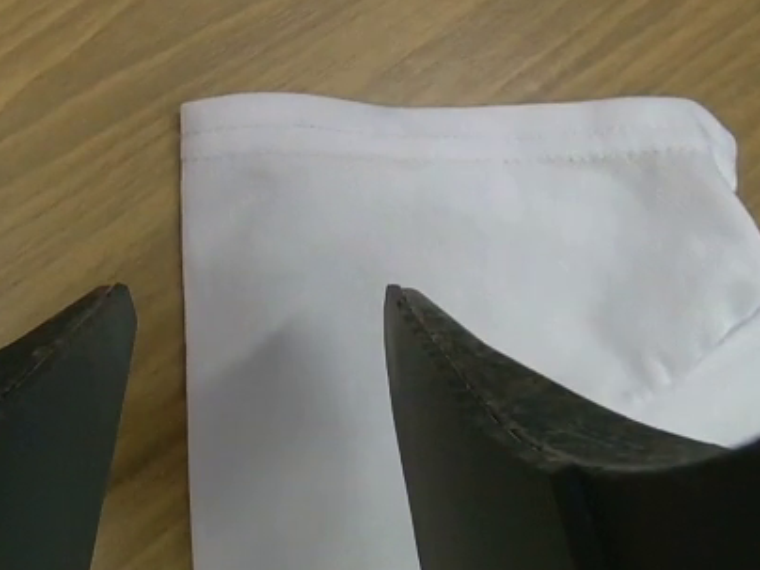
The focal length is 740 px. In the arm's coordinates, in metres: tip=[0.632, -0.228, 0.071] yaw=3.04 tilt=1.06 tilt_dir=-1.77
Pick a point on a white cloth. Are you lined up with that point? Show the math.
White cloth: pixel (584, 234)
Going straight down, the gripper lands at: (237, 309)
Offset right in the picture ≈ 0.094 m
Offset up in the picture ≈ 0.020 m
Picture right, in the arm's axes = (cos(yaw), sin(yaw)) = (cos(3.04), sin(3.04)) = (-0.995, 0.101)
Picture up, in the arm's axes = (-sin(yaw), cos(yaw)) = (-0.101, -0.995)
Move = offset right · picture right + offset up · picture up = 0.094 · (-0.995, 0.101) + 0.020 · (-0.101, -0.995) = (-0.096, -0.010) m
Goal = tip + move = (0.632, -0.228) + (-0.096, -0.010) = (0.536, -0.238) m
Distance to move = √((-0.096)² + (-0.010)²) = 0.097 m
Lined up (within 0.02 m)? 0.097 ≥ 0.02, so no
